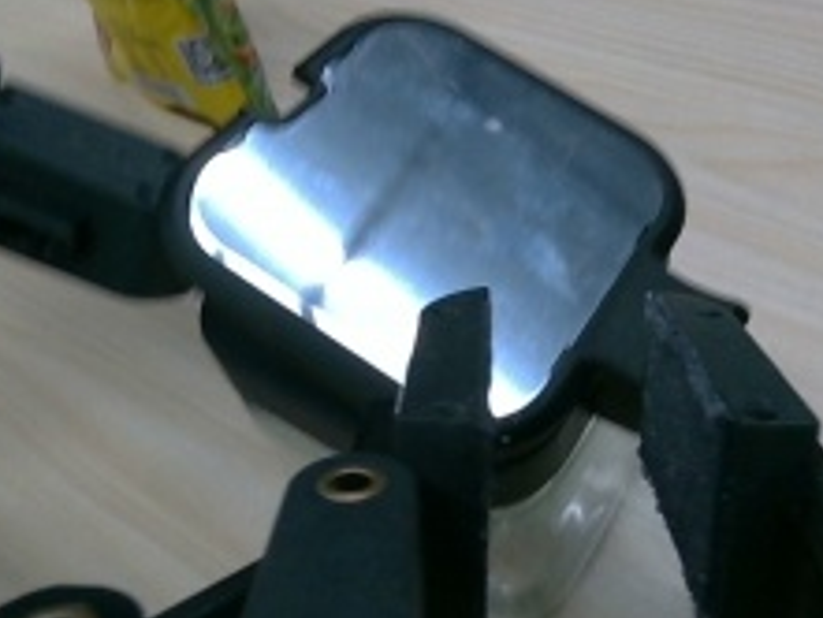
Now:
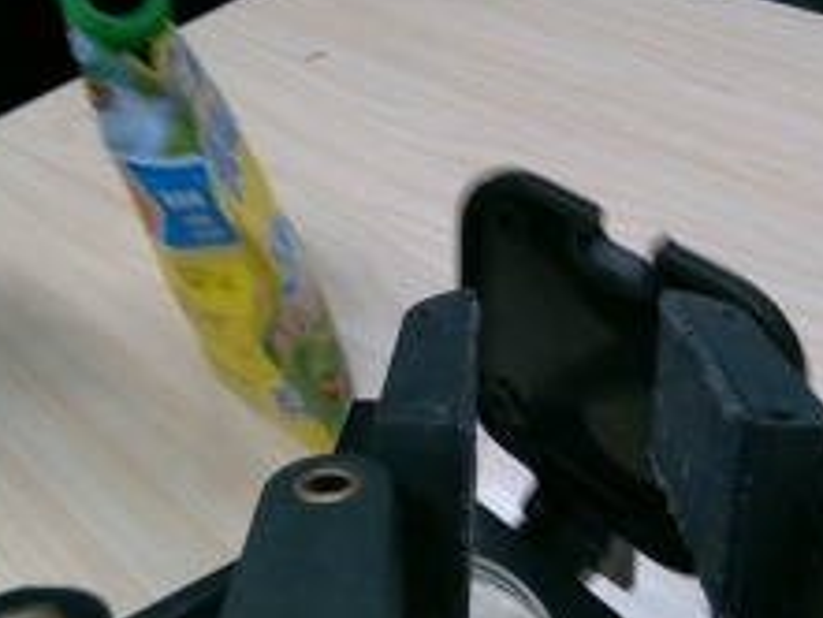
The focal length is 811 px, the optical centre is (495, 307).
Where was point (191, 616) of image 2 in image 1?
on the gripper
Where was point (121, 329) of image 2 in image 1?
[29, 74]
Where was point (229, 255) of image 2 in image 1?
out of view
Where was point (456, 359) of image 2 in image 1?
on the gripper
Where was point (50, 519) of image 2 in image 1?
out of view
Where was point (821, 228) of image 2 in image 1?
out of view
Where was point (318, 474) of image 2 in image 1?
on the gripper
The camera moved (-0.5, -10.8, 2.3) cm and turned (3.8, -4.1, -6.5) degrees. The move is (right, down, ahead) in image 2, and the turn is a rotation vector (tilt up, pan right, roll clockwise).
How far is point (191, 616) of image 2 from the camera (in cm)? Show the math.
Same point in image 1: it moves with the camera, so can't triangulate
Depth by eye ~ 6.4 cm
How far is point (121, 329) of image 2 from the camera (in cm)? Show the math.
Same point in image 1: (29, 74)
Lens distortion: small
Without the rotation = (29, 74) rotated by (-3.8, 4.1, 6.5) degrees = (135, 93)
Parallax in y = 93 - 329 = -236 px
Pixels from centre = 93 - 307 = -214 px
Depth = (focal length * move down - pixels from centre * move ahead) / parallax = (811 * (-10.8) - (-214) * 2.3) / (-236) = (-8758.8 - (-492.2)) / (-236) = -8266.6 / (-236) = 35.0 cm
